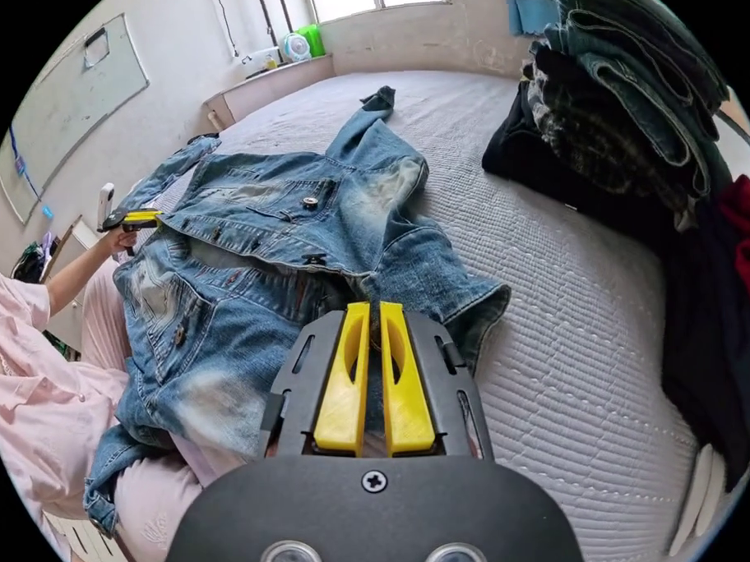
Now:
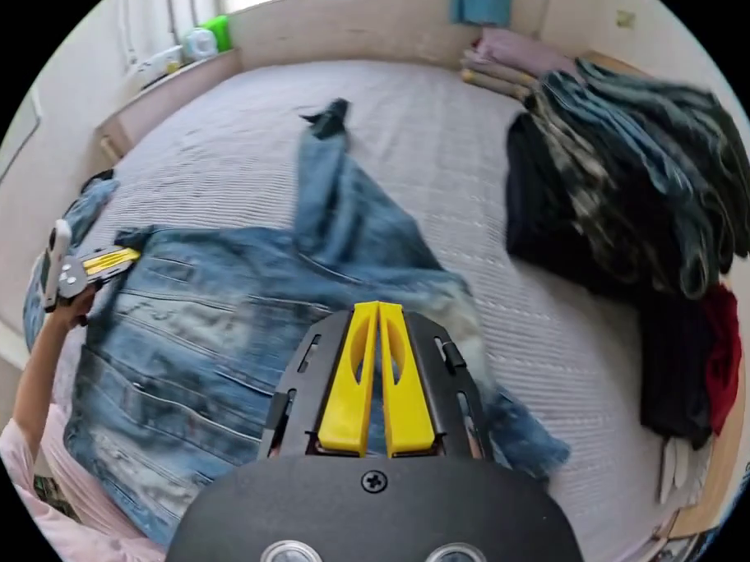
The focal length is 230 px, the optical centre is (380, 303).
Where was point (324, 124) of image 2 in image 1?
[370, 102]
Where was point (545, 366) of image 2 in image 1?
[496, 239]
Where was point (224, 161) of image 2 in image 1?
[301, 128]
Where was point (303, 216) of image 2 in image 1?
[332, 144]
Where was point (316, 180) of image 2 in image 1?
[351, 130]
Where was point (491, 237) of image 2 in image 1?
[474, 161]
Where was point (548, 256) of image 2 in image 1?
[519, 166]
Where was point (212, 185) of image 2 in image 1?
[288, 139]
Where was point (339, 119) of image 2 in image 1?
[384, 101]
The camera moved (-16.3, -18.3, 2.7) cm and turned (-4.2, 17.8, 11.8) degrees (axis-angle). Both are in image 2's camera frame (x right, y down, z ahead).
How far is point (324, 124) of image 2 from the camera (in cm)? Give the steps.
In image 1: (370, 102)
Lens distortion: too large to triangulate
Depth: about 37.9 cm
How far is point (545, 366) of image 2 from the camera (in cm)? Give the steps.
In image 1: (496, 239)
Lens distortion: too large to triangulate
Depth: about 22.8 cm
